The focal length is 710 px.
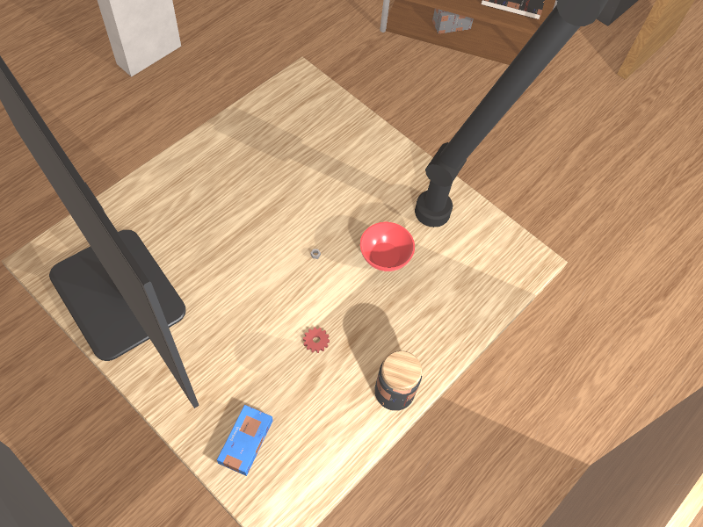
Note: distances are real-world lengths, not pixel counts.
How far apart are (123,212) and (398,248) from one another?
0.524 m

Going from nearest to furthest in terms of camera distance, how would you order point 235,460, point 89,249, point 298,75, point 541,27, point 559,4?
1. point 559,4
2. point 541,27
3. point 235,460
4. point 89,249
5. point 298,75

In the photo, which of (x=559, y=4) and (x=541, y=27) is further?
(x=541, y=27)

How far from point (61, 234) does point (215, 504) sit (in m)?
0.786

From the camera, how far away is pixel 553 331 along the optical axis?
2014 millimetres

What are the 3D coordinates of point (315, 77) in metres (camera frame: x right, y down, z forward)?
(-0.079, -0.403, 1.549)

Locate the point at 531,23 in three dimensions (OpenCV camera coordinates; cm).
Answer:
(59.9, -80.1, 238.4)

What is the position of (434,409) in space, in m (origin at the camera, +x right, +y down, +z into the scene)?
(0.218, 0.385, 1.881)

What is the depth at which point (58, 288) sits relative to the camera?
4.115 feet

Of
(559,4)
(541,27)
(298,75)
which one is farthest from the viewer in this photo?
(298,75)

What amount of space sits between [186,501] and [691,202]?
1.749 meters

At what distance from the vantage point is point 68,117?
2284 millimetres

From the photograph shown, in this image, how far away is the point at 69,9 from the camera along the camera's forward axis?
99.26 inches

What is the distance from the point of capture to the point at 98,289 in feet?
4.128

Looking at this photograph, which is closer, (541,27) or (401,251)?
(541,27)

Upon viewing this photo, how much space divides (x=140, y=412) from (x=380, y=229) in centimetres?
53.2

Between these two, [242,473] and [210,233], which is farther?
[210,233]

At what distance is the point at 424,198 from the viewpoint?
1.367 meters

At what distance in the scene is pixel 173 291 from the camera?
4.151 feet

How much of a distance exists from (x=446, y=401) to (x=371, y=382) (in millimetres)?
732

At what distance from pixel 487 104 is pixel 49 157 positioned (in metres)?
0.618

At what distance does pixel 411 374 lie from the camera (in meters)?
1.110

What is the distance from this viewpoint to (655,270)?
2.134m
